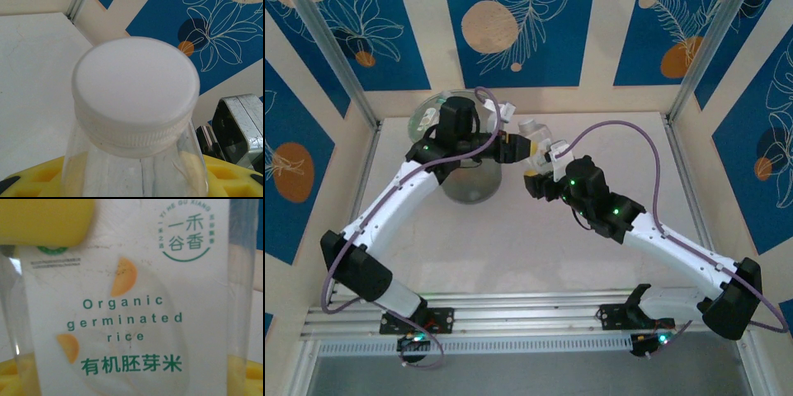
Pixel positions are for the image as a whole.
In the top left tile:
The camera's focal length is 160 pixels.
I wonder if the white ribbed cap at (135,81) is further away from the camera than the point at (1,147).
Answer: no
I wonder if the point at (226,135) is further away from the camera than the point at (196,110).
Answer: no
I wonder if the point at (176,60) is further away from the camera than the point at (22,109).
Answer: no
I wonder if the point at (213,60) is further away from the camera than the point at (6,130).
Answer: yes
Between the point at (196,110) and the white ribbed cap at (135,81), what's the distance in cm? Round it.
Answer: 72 centimeters
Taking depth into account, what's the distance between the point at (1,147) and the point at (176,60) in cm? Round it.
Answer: 41 centimeters
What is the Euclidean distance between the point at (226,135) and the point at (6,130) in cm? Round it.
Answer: 42 centimeters
